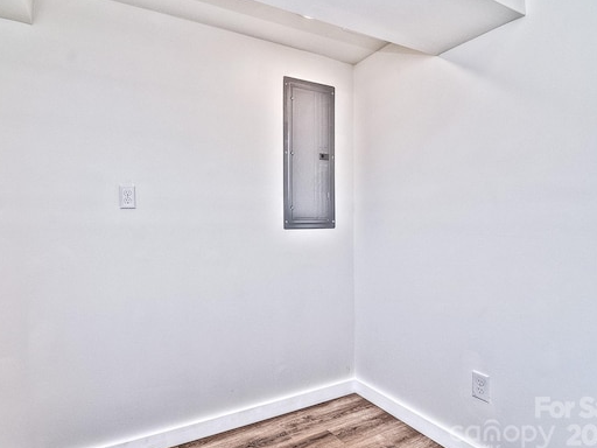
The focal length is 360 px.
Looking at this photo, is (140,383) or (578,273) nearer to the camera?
(578,273)

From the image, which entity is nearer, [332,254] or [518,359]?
[518,359]

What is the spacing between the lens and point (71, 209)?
1596 millimetres

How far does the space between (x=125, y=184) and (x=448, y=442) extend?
202 cm

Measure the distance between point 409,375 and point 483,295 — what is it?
2.24 feet

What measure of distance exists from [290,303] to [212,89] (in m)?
1.29

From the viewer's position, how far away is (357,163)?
7.95 feet

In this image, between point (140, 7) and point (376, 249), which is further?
point (376, 249)

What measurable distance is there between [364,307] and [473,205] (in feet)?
3.21

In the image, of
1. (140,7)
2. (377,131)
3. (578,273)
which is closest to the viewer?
(578,273)

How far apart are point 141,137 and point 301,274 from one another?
3.86 feet

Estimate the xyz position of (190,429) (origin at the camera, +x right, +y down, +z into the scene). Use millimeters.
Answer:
(-559, 1061, 1882)

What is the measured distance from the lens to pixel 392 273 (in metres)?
2.19

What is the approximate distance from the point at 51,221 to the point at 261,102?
1224 mm

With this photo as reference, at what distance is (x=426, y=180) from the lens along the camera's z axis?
1.98 meters

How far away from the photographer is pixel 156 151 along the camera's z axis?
69.8 inches

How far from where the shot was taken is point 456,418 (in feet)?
6.08

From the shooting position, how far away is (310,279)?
7.43 feet

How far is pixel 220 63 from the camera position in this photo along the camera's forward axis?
194 centimetres

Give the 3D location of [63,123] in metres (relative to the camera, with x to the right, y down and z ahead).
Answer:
(-1.05, -0.45, 1.57)

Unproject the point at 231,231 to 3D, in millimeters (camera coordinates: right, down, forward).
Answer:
(-370, 40, 1985)

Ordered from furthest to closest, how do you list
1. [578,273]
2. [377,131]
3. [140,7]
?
[377,131]
[140,7]
[578,273]

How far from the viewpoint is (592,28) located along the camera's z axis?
1329mm
